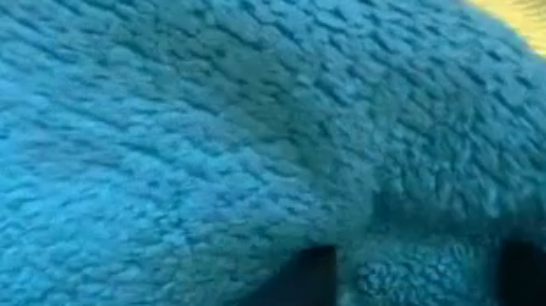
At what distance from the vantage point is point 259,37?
0.09 metres

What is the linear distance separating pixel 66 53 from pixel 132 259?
0.03m

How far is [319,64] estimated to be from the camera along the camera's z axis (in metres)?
0.09

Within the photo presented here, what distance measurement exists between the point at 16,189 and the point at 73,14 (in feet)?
0.10

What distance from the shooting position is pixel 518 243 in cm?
9.5

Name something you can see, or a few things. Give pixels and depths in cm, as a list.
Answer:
- teal cloth (191, 153): 9.5 cm

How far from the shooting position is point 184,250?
0.310ft

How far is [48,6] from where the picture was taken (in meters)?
0.10

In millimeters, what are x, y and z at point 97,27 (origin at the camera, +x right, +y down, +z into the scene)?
(-26, -19, 95)

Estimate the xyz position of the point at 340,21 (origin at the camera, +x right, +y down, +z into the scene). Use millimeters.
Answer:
(11, -20, 88)

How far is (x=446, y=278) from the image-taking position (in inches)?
3.80

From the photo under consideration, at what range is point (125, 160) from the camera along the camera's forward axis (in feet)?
0.32

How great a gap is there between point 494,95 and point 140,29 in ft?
0.18

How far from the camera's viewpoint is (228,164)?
94 mm
